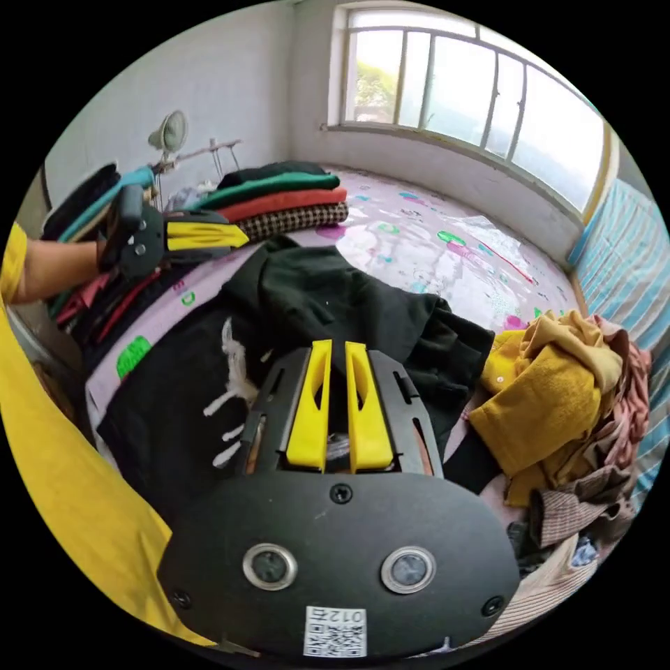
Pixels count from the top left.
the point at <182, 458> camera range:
0.233 metres
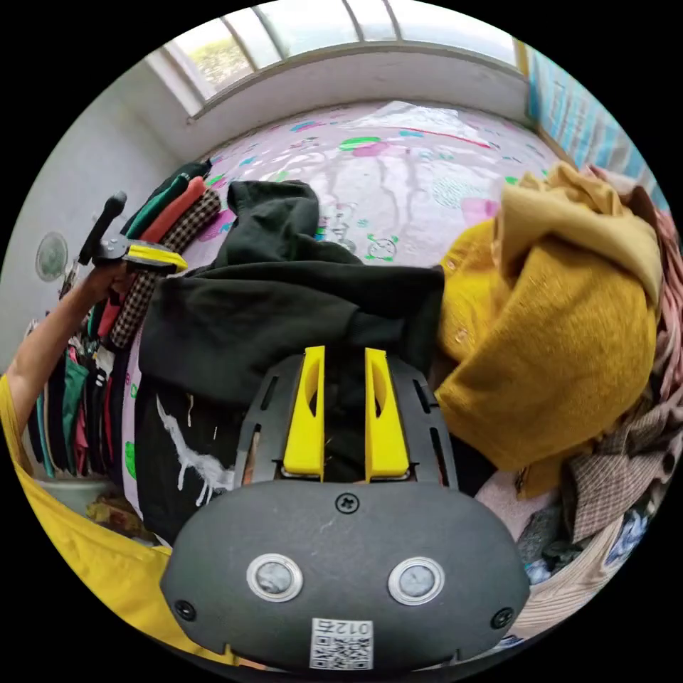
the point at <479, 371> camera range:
0.151 metres
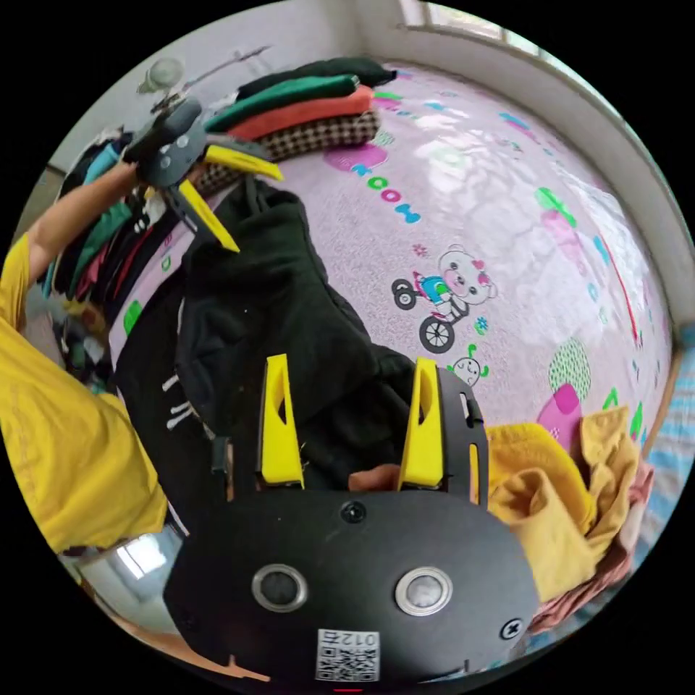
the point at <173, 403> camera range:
0.339 metres
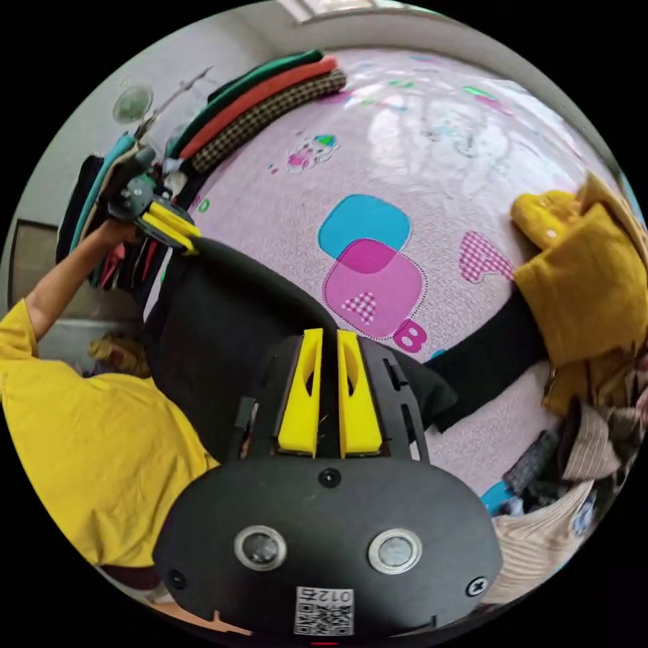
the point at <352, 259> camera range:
0.277 metres
